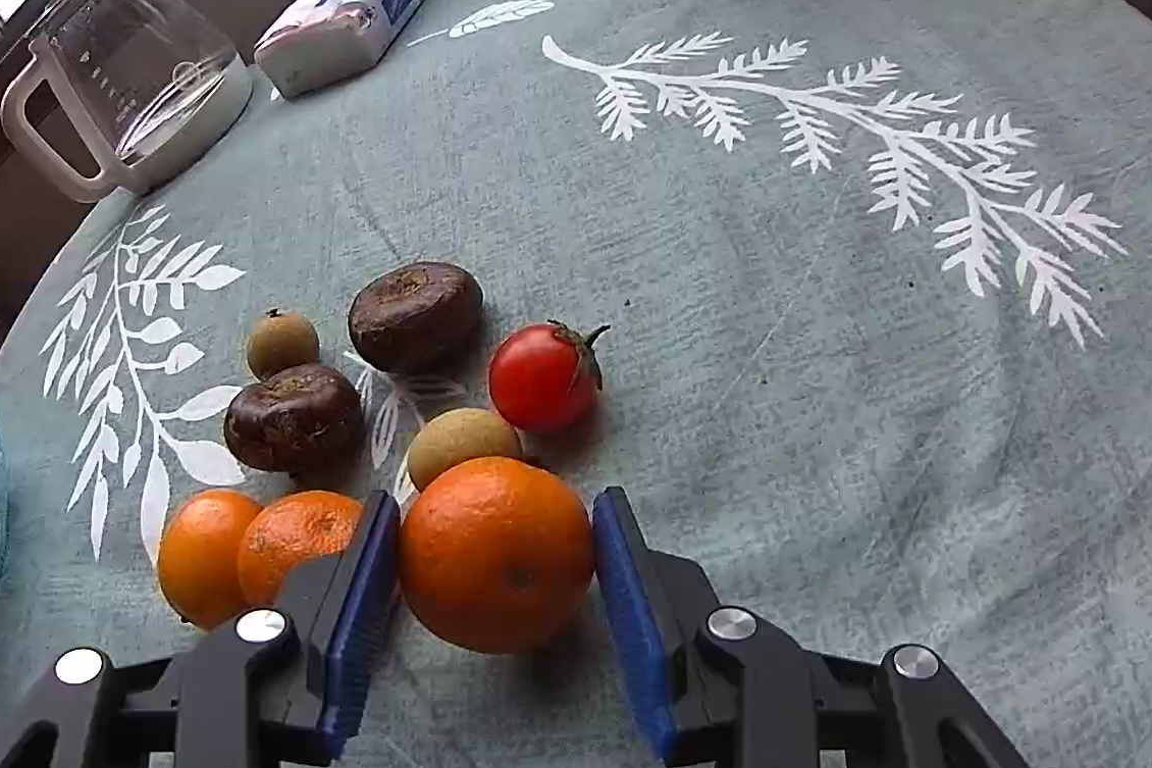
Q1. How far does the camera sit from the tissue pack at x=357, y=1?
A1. Estimated at 37.4 centimetres.

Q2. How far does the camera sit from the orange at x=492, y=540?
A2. Estimated at 10.8 centimetres.

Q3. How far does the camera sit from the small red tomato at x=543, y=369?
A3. Estimated at 15.3 centimetres.

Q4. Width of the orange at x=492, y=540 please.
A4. Close to 3.7 centimetres.

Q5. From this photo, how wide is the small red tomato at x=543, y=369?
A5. Somewhere near 2.8 centimetres.

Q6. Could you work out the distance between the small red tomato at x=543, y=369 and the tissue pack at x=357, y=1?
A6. It comes to 34.2 centimetres.

